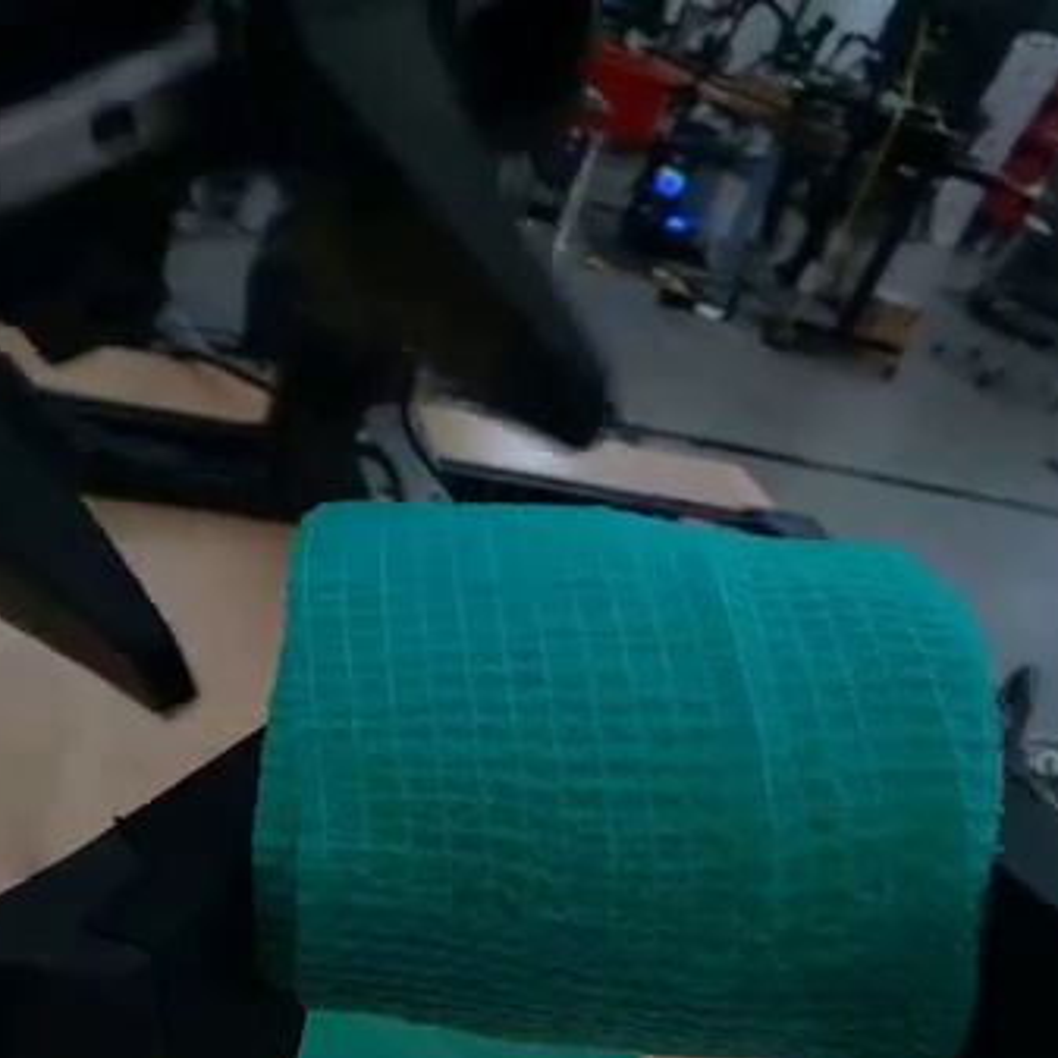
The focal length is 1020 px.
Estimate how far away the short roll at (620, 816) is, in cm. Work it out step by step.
Real size ≈ 5.2 cm
Endpoints: (252, 816), (999, 816)
Apparent size = 999 − 252 = 747 px
Depth = focal length × real size ÷ apparent size = 1020 × 5.2 ÷ 747 = 7.1 cm
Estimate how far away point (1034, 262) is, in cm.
501.7
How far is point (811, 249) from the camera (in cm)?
455.0
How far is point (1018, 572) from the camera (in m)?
3.225
